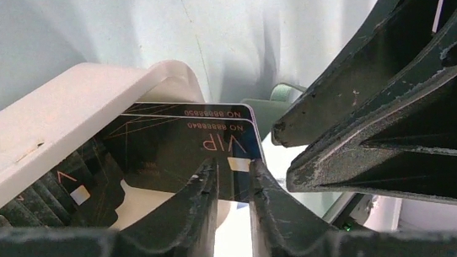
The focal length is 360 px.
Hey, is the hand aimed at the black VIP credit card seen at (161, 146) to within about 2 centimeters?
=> no
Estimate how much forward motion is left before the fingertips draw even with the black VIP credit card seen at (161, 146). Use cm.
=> 1.6 centimeters
